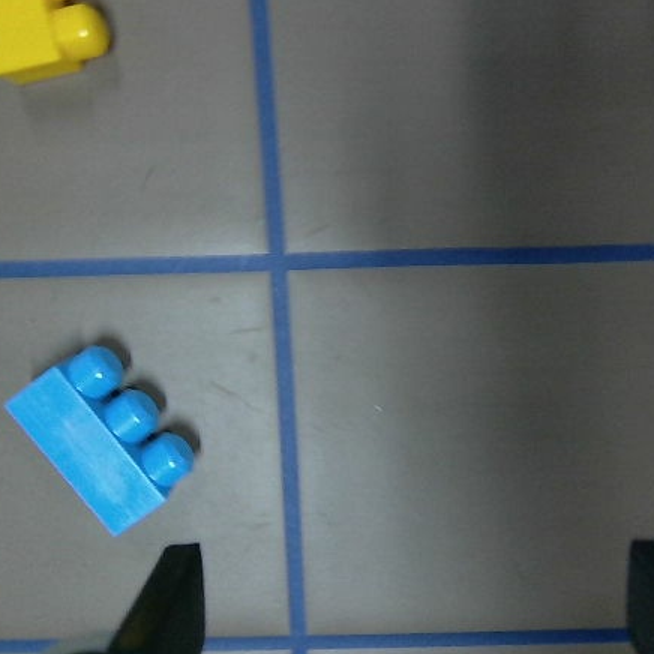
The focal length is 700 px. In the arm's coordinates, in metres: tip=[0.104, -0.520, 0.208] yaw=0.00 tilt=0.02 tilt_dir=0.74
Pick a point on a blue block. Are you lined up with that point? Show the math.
Blue block: at (93, 428)
Going straight down, the gripper lands at: (385, 366)
Offset right in the image ≈ -0.156 m
Offset up in the image ≈ -0.029 m
Image right, in the arm's axes = (cos(yaw), sin(yaw)) = (cos(0.00), sin(0.00)) = (1.000, 0.000)
Image up, in the arm's axes = (-sin(yaw), cos(yaw)) = (0.000, 1.000)
Move = offset right * image right + offset up * image up = -0.156 * (1.000, 0.000) + (-0.029) * (0.000, 1.000) = (-0.156, -0.029) m
Target = tip + move = (0.104, -0.520) + (-0.156, -0.029) = (-0.052, -0.549) m
Length of the move = sqrt((-0.156)^2 + (-0.029)^2) = 0.159 m
Lined up (within 0.02 m)? 0.159 >= 0.02, so no
